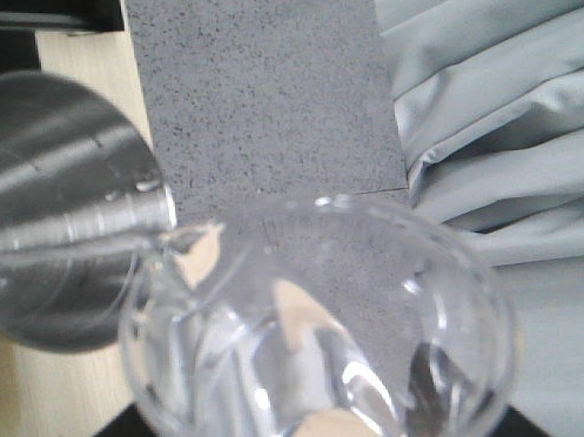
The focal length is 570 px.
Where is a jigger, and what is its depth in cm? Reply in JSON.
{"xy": [45, 170], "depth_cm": 10.3}
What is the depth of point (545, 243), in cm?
47.7
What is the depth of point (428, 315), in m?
0.15
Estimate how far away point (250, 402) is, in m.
0.11
